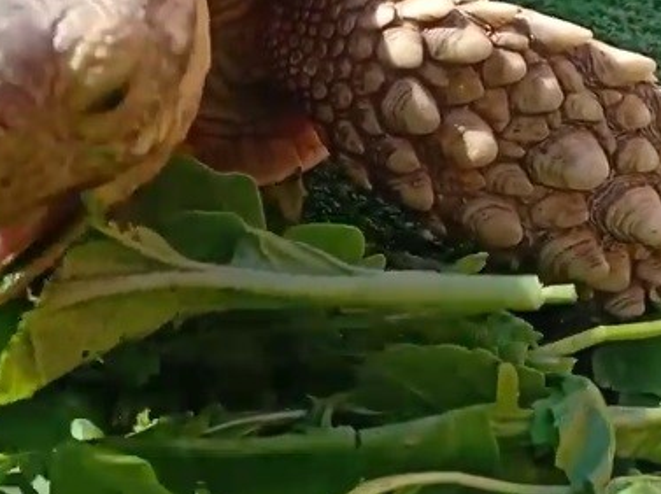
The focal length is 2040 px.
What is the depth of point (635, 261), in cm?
48.4
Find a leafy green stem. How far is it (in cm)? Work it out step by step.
Pixel: (335, 286)
Edges: (56, 286), (577, 291)
Size in pixels = sqrt((577 - 56)^2 + (291 - 286)^2) = 521 px
Physical size: about 10.5 cm
Depth = focal length * physical size / size in pixels = 2040 * 10.5 / 521 = 41.1 cm
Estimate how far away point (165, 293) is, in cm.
40.9
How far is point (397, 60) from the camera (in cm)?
46.3
